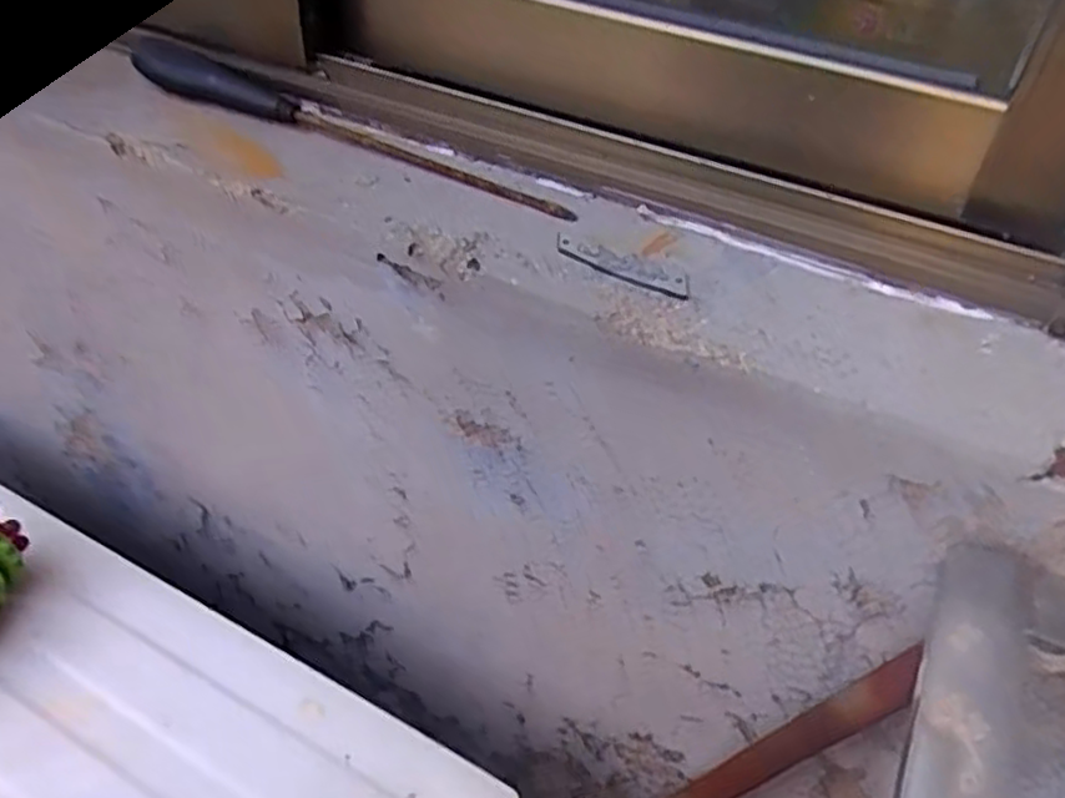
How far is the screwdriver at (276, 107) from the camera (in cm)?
57.2
